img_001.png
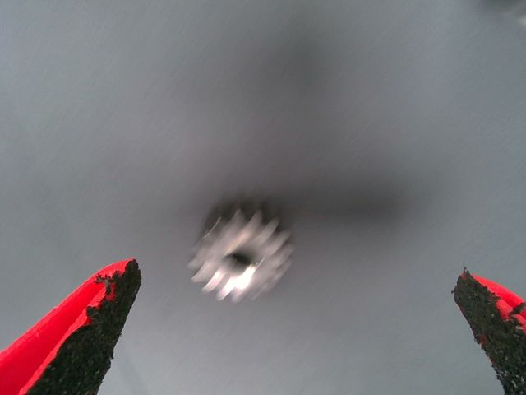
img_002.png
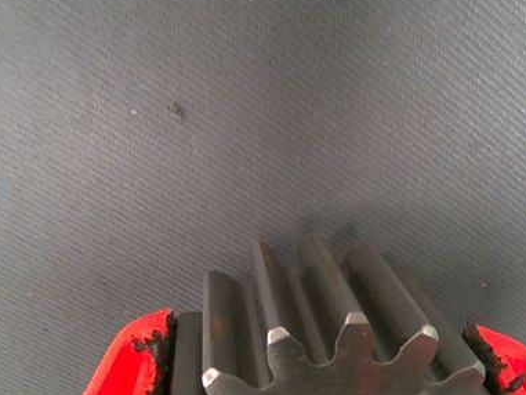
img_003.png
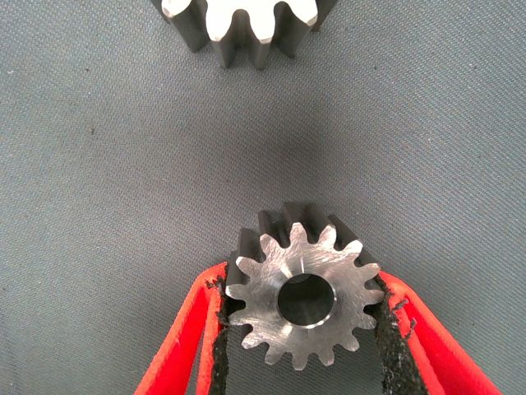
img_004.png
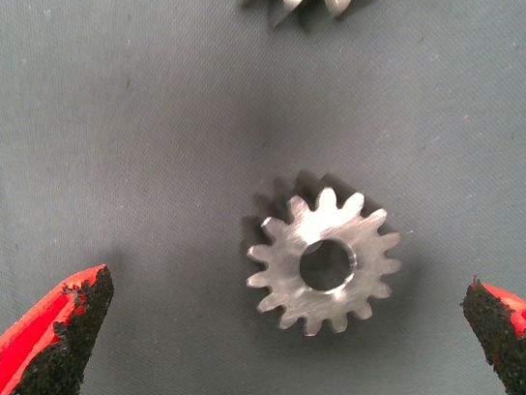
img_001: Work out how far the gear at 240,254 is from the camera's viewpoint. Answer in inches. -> The gear at 240,254 sits about 5.8 inches away.
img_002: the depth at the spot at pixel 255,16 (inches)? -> 3.7 inches or so.
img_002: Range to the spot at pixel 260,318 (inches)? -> Estimated at 3.1 inches.
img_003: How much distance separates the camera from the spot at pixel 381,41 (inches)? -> About 3.8 inches from the camera.
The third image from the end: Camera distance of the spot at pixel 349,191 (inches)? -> Looks like 4.2 inches.
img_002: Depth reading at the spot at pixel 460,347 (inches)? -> 2.9 inches, roughly.
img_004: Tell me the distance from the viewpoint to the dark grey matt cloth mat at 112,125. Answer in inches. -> Estimated at 4.2 inches.
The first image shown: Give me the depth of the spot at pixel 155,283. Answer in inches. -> Roughly 6.9 inches from the viewpoint.
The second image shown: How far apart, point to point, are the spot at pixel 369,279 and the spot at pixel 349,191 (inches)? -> It comes to 1.0 inches.
